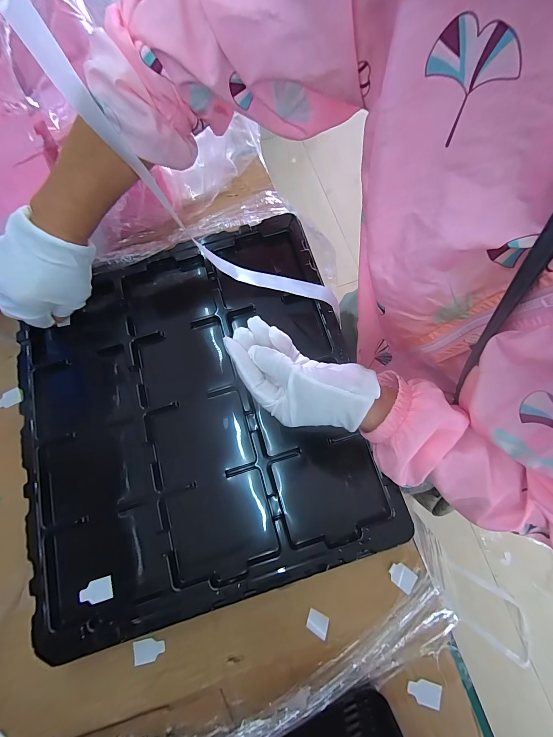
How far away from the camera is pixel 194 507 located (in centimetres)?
28.9

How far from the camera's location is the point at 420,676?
0.799 ft

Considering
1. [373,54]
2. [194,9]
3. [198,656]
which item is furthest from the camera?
[198,656]

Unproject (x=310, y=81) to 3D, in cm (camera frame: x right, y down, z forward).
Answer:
(2.3, -18.2, 19.6)

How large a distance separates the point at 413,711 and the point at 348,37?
19.26 inches

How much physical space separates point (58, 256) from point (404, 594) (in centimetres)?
43.2

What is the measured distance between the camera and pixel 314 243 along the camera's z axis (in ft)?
1.74

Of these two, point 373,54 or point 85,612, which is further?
point 85,612

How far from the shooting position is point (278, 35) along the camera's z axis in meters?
0.18

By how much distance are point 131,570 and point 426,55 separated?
41.0 cm

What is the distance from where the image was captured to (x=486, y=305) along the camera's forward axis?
0.22 metres

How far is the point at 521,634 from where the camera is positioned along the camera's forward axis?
81.2 centimetres

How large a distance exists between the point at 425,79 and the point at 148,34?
0.598ft

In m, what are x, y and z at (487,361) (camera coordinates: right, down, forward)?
(0.154, -0.004, 0.207)

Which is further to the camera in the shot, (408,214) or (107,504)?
(107,504)

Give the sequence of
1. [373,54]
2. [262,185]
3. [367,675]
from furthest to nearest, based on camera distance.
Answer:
1. [262,185]
2. [367,675]
3. [373,54]

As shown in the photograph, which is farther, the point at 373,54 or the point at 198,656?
the point at 198,656

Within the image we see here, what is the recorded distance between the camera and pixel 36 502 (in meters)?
0.29

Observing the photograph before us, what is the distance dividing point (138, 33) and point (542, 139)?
0.26 meters

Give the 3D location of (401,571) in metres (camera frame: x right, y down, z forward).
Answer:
(0.117, 0.189, 0.264)

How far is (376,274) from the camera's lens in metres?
0.26

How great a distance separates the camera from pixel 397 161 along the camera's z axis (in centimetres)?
18.7

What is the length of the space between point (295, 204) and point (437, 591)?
1.29 m
